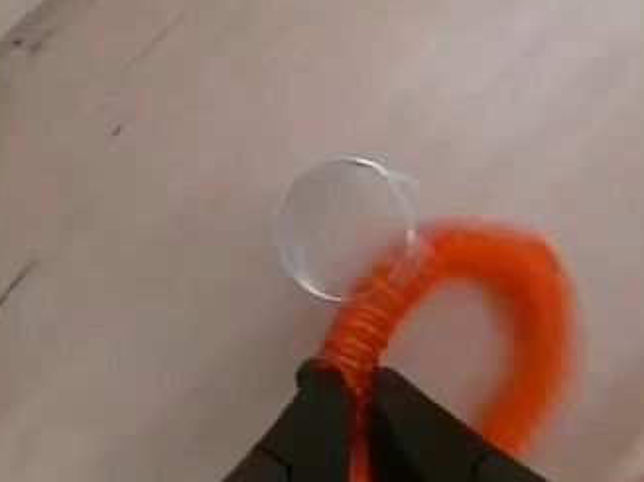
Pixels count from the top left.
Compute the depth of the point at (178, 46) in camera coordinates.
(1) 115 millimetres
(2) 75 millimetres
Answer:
(1)
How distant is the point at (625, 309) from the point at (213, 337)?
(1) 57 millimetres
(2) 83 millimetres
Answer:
(2)
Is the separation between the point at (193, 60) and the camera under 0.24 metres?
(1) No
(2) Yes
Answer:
(2)
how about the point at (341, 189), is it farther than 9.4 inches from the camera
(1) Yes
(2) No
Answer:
(2)
